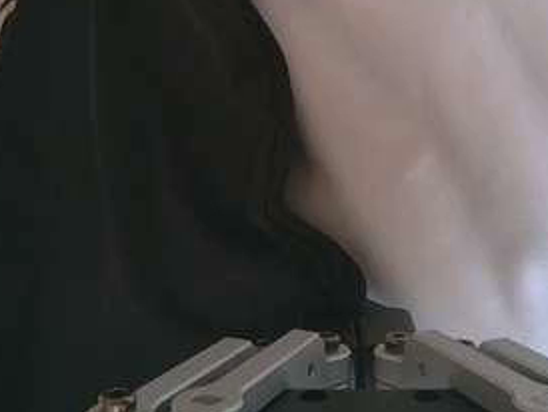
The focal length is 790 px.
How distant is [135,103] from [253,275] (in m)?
0.104

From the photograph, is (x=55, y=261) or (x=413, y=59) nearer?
(x=413, y=59)

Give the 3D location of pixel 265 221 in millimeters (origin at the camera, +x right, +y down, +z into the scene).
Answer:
(-3, 5, 258)

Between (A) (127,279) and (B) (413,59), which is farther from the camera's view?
(A) (127,279)

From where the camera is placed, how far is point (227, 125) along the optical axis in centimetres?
28.2

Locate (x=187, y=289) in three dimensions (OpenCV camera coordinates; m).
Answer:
(-0.030, 0.028, 0.277)

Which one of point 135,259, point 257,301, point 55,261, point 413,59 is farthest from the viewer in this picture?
point 55,261

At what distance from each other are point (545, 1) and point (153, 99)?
0.556ft

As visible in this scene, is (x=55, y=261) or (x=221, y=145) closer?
(x=221, y=145)

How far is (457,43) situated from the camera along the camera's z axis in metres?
0.214

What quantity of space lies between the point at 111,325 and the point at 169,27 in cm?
12.2

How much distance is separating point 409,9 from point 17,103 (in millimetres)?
260

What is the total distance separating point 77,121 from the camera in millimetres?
375

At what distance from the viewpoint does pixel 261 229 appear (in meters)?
0.259

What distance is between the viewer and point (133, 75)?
0.329 metres

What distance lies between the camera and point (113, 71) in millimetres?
337

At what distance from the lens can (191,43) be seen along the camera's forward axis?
0.999ft

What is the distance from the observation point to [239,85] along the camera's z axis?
11.01 inches

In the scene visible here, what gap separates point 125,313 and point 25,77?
17.7 centimetres

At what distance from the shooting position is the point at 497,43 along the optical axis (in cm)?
20.5

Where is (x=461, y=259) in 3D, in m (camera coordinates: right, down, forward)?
(0.050, 0.014, 0.210)

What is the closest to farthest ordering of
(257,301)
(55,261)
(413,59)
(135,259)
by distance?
(413,59)
(257,301)
(135,259)
(55,261)

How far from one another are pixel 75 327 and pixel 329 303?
0.148m
